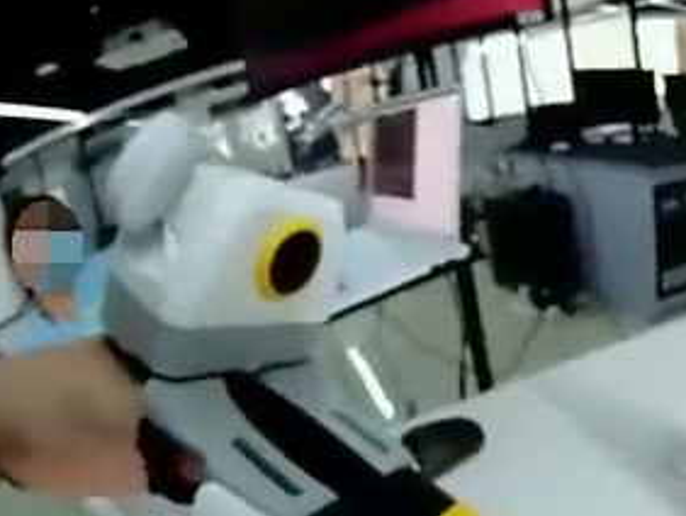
I'd like the distance from the camera to the desk @ (677, 463). Give it in centimetres. Use a full sentence. -> The desk @ (677, 463) appears at a camera distance of 37 cm.
is the point at (205, 397) behind the point at (509, 215) depth-wise
(Y/N) -> N.
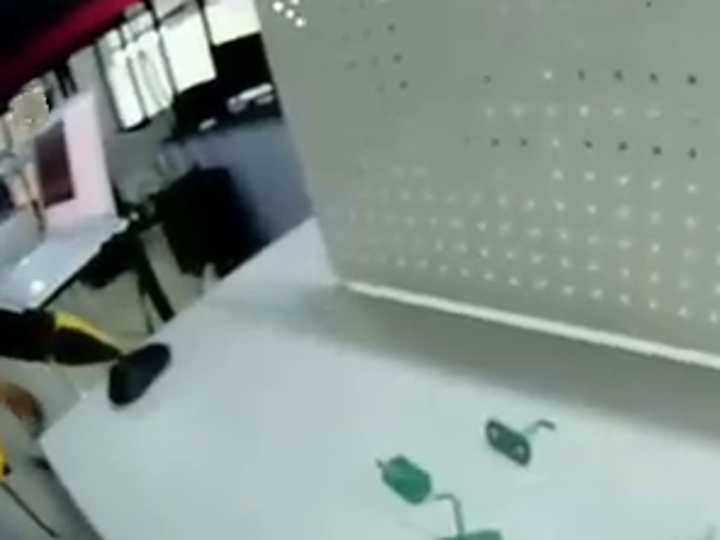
I'd like the distance from the camera to the white pegboard @ (704, 120). Give it in centimetres. Use a full sentence. -> The white pegboard @ (704, 120) appears at a camera distance of 27 cm.
is the point at (718, 198) behind the point at (546, 256) depth-wise
(Y/N) -> N.
